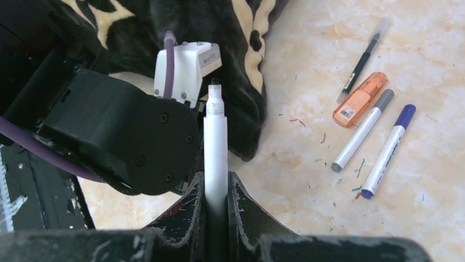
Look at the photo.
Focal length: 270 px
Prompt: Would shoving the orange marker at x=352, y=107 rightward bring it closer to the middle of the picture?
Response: no

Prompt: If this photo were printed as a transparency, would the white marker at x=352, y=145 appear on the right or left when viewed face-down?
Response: left

